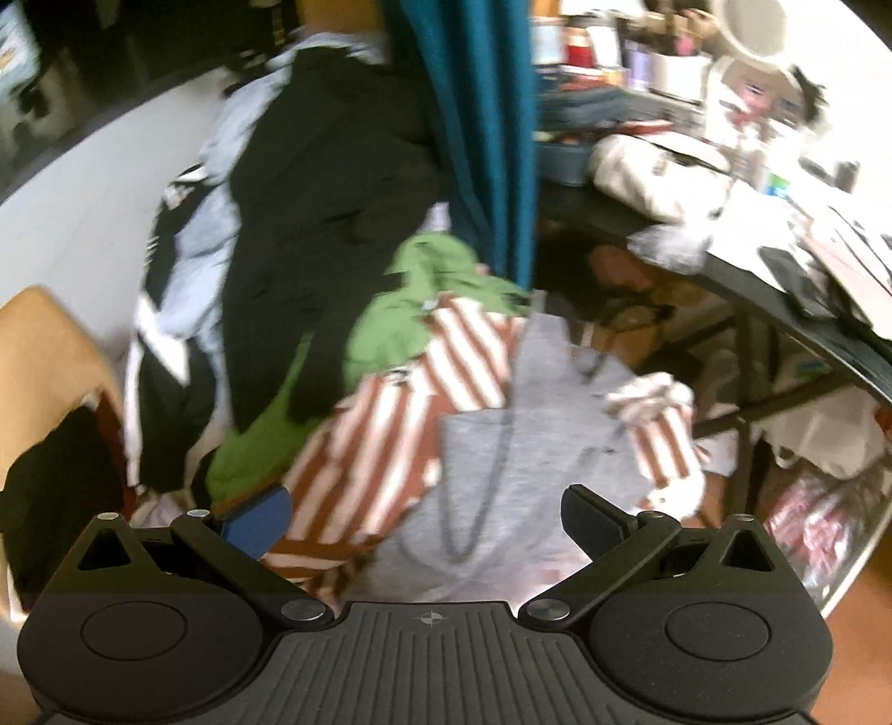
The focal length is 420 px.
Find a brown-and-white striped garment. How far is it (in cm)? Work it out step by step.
Location: (385, 441)
Edges: (347, 397), (437, 478)
Apparent size = √((437 − 347)² + (478 − 397)²) = 121 px
Real size ≈ 11.9 cm
Depth = focal length × real size / apparent size = 420 × 11.9 / 121 = 41.3 cm
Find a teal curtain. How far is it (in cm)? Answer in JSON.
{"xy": [485, 112], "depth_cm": 45.9}
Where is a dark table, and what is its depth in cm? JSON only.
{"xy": [753, 285], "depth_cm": 43.7}
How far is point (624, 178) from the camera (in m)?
0.517
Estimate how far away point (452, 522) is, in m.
0.391
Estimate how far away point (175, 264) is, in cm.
51.3
